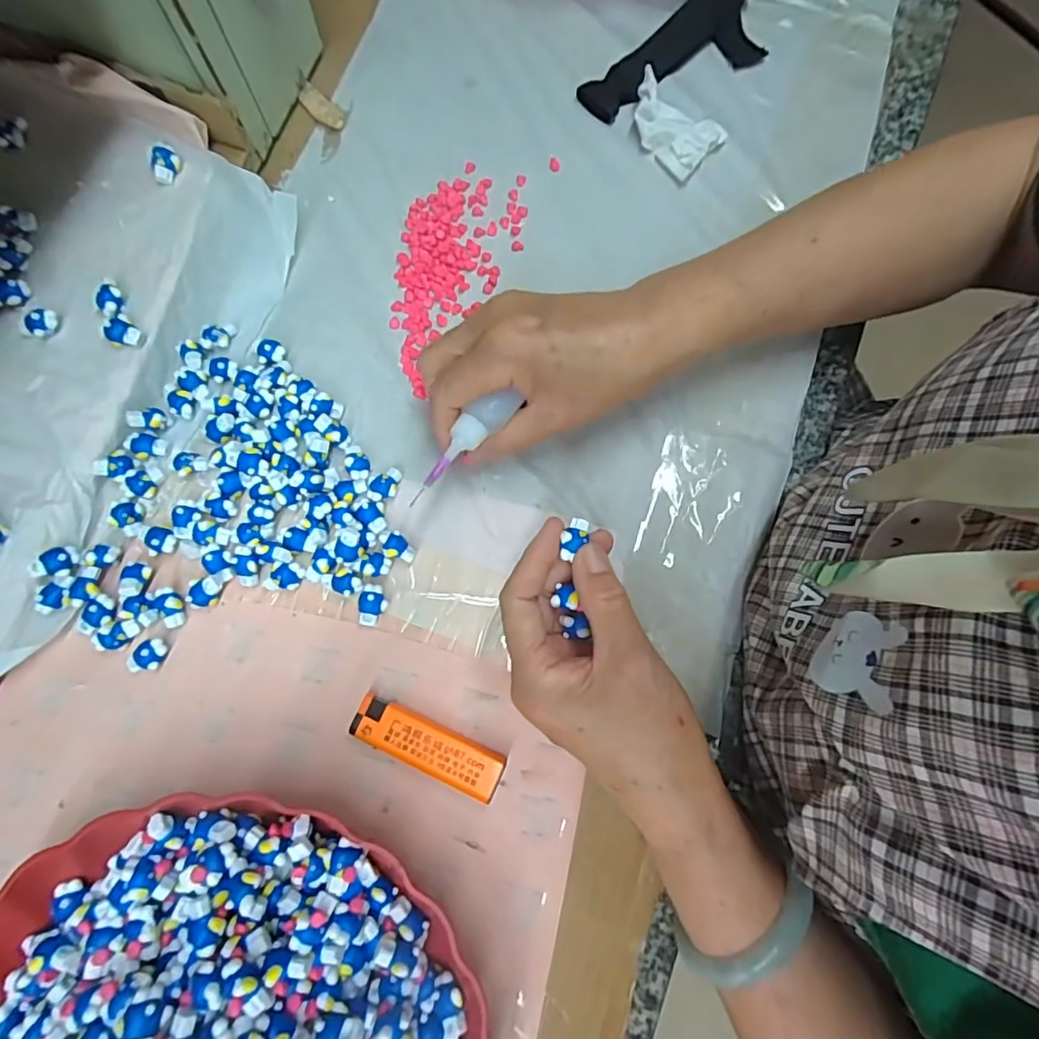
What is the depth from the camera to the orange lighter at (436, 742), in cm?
28.2
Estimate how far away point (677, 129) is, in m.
0.35
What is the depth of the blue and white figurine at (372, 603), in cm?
29.8
